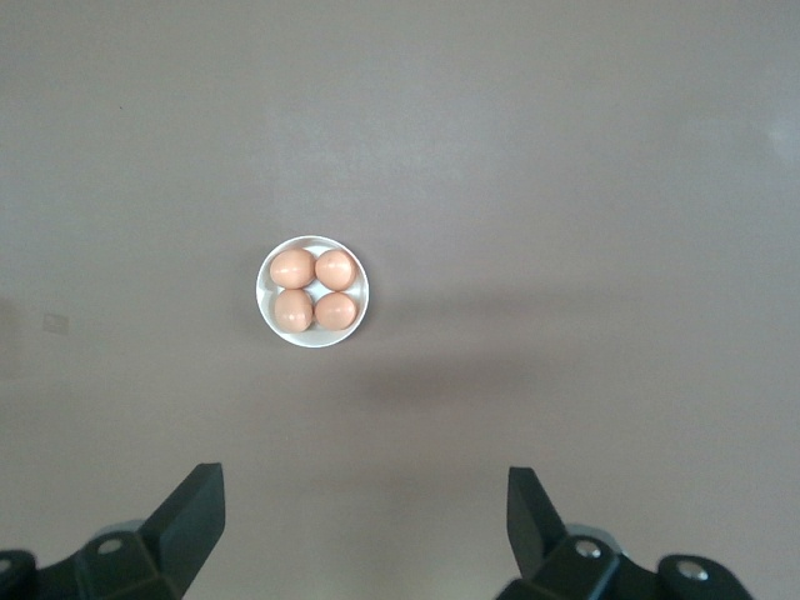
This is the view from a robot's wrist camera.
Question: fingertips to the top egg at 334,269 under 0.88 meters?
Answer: yes

